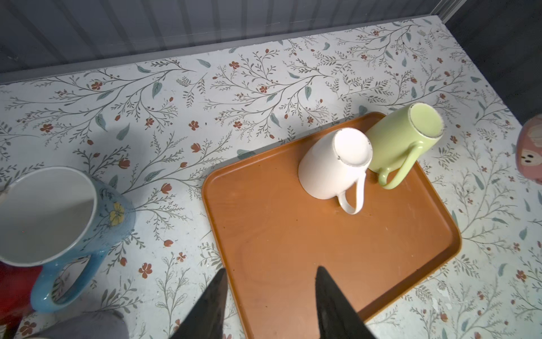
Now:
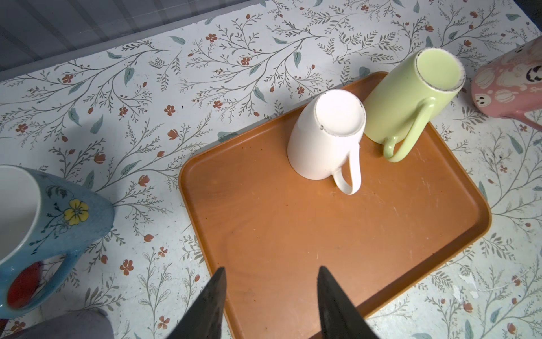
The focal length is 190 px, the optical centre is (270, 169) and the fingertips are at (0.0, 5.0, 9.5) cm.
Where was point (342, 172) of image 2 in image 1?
[346, 195]
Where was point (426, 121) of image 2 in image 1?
[415, 159]
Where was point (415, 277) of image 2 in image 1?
[402, 290]
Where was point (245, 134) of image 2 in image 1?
[262, 154]
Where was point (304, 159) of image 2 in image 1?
[315, 181]
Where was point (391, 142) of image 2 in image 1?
[385, 172]
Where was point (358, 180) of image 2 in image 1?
[361, 203]
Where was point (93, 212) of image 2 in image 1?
[125, 215]
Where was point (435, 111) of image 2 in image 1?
[422, 151]
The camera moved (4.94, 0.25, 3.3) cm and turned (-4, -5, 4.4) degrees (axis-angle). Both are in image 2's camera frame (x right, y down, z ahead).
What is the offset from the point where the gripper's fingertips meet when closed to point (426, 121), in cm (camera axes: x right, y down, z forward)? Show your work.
Match in image 1: (415, 159)
Lens distortion: small
Corrected for the turn = (415, 159) rotated by (4, 5, -4.4) degrees = (443, 132)
Shift in x = 443 − 426 = 17 px
Pixels from centre = 443 − 270 = 173 px
Depth = (focal length × move right − pixels from centre × move ahead) ÷ shift = (190 × 4.94 − 173 × 3.3) ÷ 17 = (938.6 − 570.9) ÷ 17 = 367.7 ÷ 17 = 21.6 cm
Right of the camera ≈ 17.7 cm
Down from the camera ≈ -5.1 cm
From the fingertips = (right, down, depth) − fingertips = (17.7, -5.1, 21.6) − (0.0, 5.0, 9.5) = (17.7, -10.1, 12.1) cm
Between the fingers? no
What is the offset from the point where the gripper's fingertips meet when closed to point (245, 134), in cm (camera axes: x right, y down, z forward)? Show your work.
Match in image 1: (262, 154)
Lens distortion: small
Corrected for the turn = (262, 154) rotated by (4, 5, -4.4) degrees = (277, 141)
Shift in x = 277 − 245 = 32 px
Pixels from centre = 277 − 270 = 7 px
Depth = (focal length × move right − pixels from centre × move ahead) ÷ shift = (190 × 4.94 − 7 × 3.3) ÷ 32 = (938.6 − 23.1) ÷ 32 = 915.5 ÷ 32 = 28.6 cm
Right of the camera ≈ -3.9 cm
Down from the camera ≈ -4.8 cm
From the fingertips = (right, down, depth) − fingertips = (-3.9, -4.8, 28.6) − (0.0, 5.0, 9.5) = (-3.9, -9.8, 19.1) cm
Between the fingers? no
